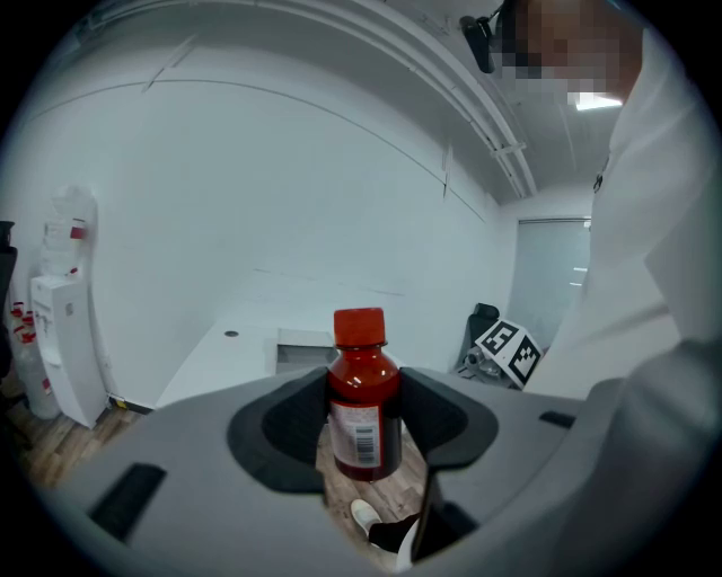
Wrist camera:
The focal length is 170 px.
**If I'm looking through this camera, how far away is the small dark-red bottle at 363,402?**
The small dark-red bottle at 363,402 sits about 7.9 cm away.

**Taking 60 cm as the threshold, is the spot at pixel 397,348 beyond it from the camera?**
yes

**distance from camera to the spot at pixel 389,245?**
The spot at pixel 389,245 sits about 108.6 cm away.

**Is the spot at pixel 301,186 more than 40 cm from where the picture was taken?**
yes

